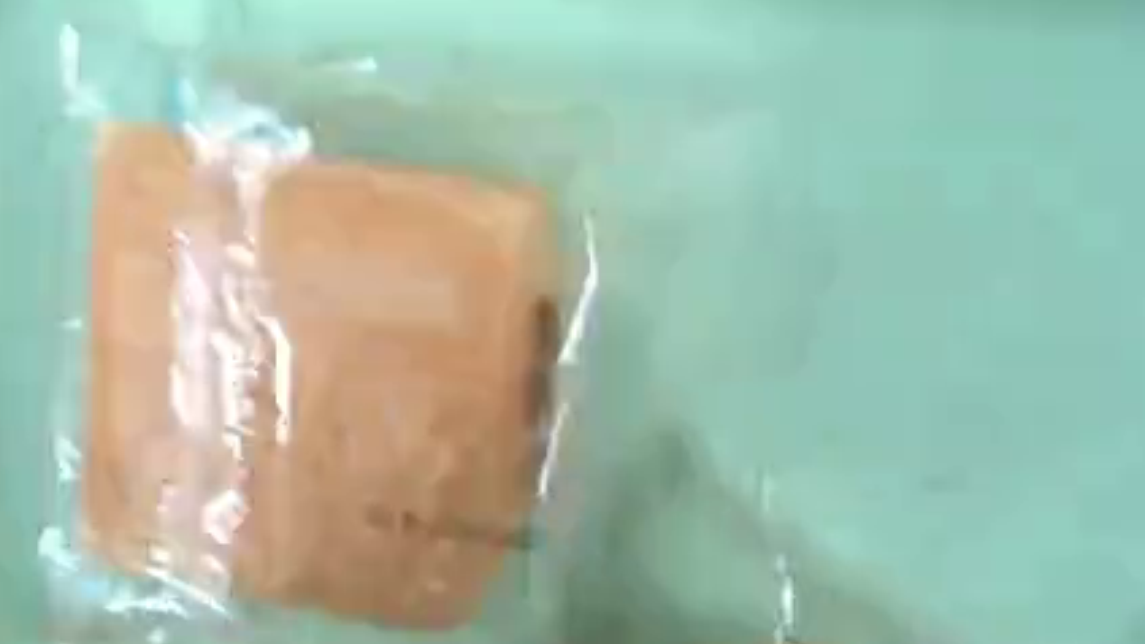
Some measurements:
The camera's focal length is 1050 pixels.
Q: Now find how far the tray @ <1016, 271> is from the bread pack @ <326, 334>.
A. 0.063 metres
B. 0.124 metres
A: B.
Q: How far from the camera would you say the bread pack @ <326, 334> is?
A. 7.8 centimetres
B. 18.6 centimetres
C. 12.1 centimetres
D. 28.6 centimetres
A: B.
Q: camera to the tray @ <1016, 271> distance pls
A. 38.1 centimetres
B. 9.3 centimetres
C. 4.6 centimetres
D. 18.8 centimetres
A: D.
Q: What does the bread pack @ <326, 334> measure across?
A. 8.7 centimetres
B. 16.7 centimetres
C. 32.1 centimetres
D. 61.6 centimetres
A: A.
